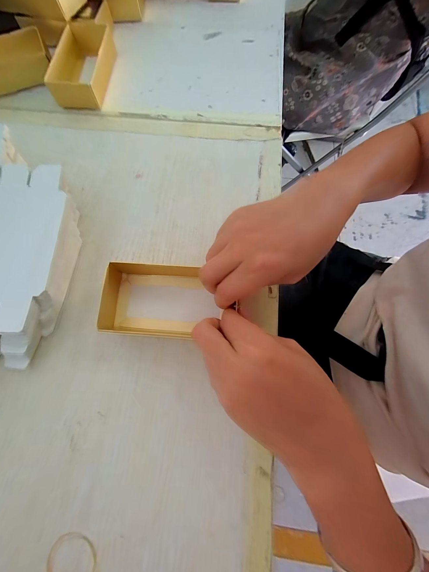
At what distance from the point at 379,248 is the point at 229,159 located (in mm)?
632

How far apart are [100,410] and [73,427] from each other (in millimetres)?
26

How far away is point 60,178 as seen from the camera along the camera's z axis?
0.667 ft

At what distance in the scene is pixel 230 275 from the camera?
16.1 cm

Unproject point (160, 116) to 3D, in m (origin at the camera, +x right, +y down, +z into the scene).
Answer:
(-0.070, -0.220, 0.265)

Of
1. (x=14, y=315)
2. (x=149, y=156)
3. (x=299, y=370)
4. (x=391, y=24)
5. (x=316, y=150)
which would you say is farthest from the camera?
(x=316, y=150)

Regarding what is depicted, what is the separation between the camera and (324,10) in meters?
0.503

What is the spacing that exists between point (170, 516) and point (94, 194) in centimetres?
29.9

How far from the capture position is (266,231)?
0.152 metres

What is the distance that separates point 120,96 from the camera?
27.0 centimetres

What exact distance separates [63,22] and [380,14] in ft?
2.210

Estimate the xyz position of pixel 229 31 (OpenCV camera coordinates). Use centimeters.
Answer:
(2.3, -38.4, 30.2)

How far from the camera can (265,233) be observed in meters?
0.152

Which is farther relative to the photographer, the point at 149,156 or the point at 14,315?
the point at 149,156

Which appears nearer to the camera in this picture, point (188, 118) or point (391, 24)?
point (188, 118)

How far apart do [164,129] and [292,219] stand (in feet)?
0.714

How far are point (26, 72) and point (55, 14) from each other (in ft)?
0.270

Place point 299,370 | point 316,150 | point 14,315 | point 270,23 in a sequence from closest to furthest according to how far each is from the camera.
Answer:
point 299,370
point 14,315
point 270,23
point 316,150

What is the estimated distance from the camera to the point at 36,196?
0.198 m

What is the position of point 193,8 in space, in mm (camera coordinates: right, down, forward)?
(-34, -440, 312)

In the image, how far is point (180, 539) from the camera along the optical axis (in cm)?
17.7

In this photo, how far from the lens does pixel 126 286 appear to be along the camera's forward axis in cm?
21.2

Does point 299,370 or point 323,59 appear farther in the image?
point 323,59
